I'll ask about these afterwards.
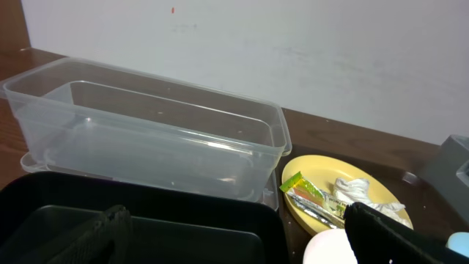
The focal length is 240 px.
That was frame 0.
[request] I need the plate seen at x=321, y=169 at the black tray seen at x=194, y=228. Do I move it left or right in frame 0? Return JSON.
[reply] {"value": "left"}
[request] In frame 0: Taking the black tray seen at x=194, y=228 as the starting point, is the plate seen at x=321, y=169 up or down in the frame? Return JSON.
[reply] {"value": "up"}
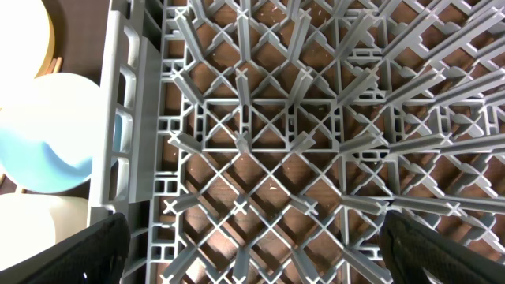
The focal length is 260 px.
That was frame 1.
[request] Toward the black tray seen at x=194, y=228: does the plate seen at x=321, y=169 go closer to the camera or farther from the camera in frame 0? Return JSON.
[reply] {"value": "closer"}
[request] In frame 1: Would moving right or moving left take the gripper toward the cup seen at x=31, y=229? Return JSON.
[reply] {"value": "left"}
